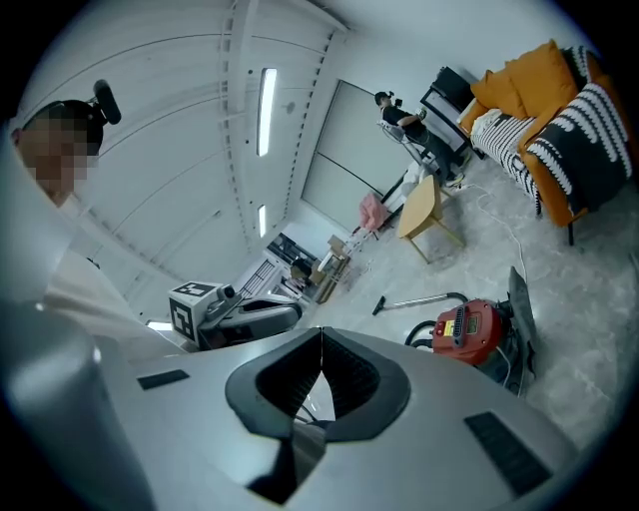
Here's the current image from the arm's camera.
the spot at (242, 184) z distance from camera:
2.25 meters
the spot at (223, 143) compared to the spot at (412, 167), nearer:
The spot at (223, 143)
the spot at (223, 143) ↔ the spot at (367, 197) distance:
3.13 meters
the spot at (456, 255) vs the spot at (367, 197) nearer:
The spot at (456, 255)
